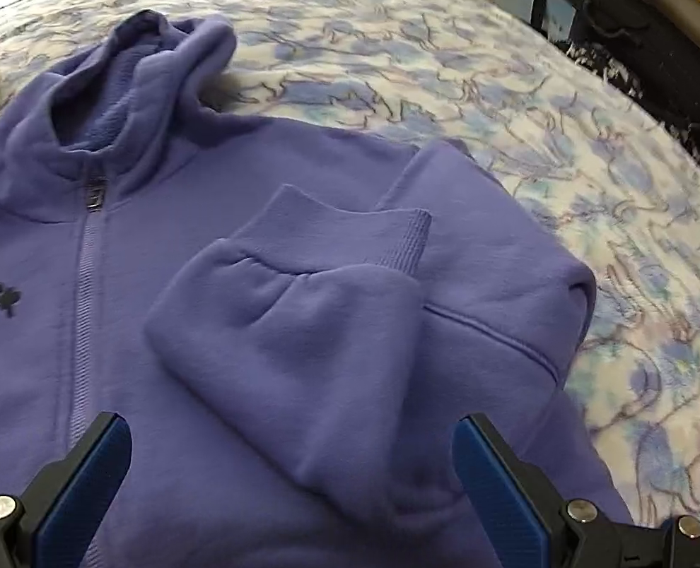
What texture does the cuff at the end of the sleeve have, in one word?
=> Ribbed
The spot at <530, 131>: how much farther than the spot at <284, 457>? Reply in plain English.
=> Depth-wise, the spot at <530, 131> exceeds the spot at <284, 457> by 23.8 cm.
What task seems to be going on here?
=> Folding a piece of clothing
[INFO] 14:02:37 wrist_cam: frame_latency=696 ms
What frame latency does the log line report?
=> The log line reports a frame latency of 696 ms.
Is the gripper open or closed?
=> It is open
